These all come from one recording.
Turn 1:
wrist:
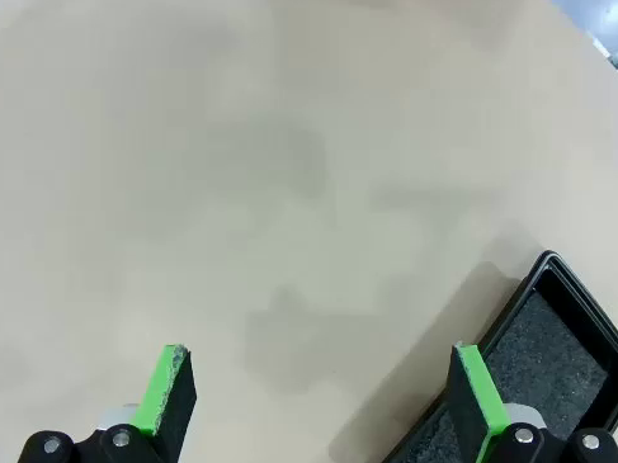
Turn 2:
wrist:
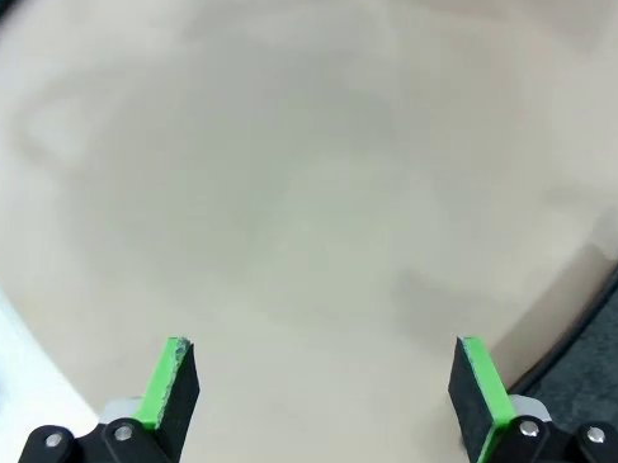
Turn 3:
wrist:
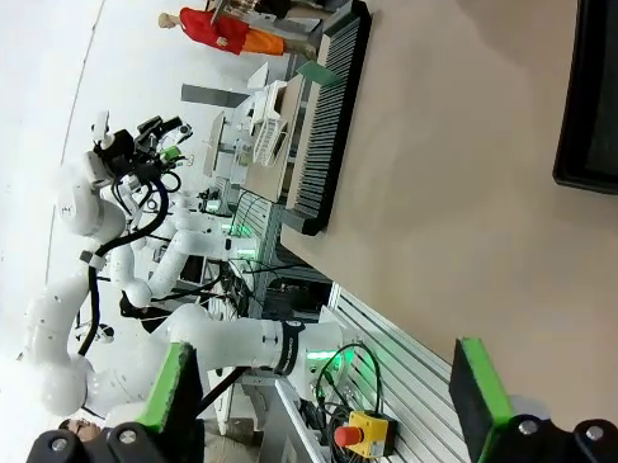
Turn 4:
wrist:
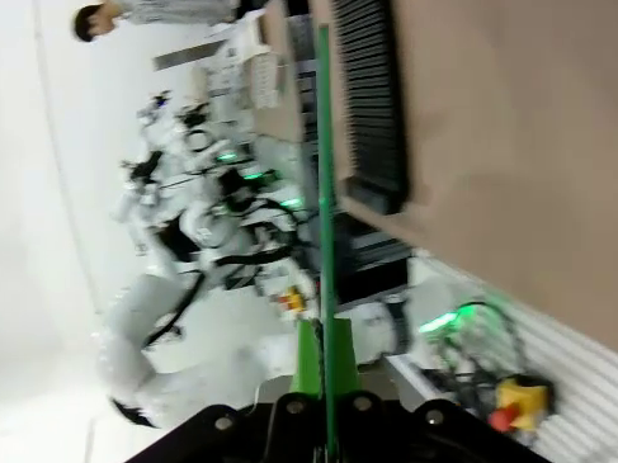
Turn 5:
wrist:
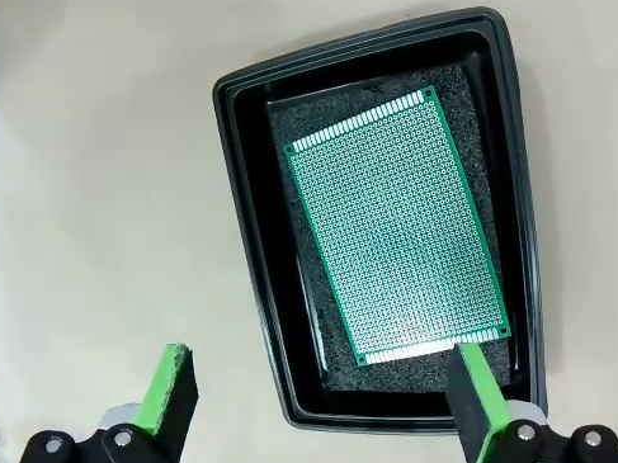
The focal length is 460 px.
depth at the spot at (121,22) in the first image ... 25.4 centimetres.
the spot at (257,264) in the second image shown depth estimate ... 31.6 centimetres.
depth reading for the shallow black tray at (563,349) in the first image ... 26.2 centimetres.
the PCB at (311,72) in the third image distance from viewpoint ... 94.2 centimetres.
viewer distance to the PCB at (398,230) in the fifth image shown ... 20.2 centimetres.
